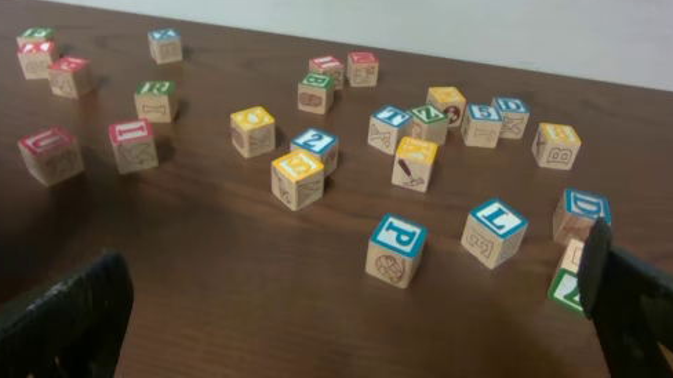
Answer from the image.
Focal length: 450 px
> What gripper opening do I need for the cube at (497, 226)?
1.7 inches
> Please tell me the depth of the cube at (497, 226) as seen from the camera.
About 11.9 inches.
